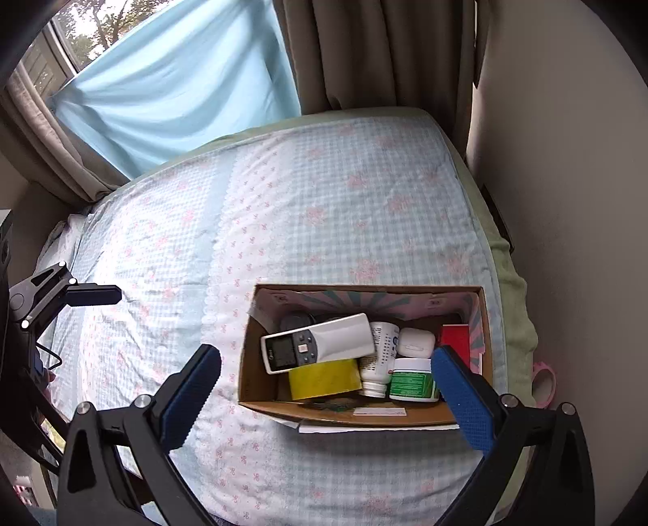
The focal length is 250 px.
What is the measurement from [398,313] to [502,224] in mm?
530

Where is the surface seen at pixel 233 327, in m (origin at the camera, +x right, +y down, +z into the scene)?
(-0.171, 0.097, 0.437)

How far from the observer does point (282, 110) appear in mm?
861

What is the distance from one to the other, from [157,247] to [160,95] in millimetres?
734

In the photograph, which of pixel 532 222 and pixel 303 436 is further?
pixel 532 222

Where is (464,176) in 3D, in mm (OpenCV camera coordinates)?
(325, -231, 478)

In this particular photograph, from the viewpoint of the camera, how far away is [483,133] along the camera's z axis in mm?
575

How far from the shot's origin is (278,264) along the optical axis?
468mm

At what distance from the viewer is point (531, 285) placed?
469 millimetres

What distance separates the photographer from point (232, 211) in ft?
1.83

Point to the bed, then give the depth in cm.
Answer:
[324, 202], 50.4 cm

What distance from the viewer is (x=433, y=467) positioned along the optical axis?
265 millimetres

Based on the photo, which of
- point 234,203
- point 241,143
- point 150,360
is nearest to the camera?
point 150,360

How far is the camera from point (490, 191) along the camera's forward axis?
2.086ft

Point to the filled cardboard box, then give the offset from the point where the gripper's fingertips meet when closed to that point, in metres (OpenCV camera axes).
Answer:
(344, 415), offset (0.024, 0.133, 0.140)

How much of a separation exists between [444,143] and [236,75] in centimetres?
79.2

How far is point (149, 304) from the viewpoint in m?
0.50

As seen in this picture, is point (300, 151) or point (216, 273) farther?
point (300, 151)

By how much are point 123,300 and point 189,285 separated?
269 millimetres
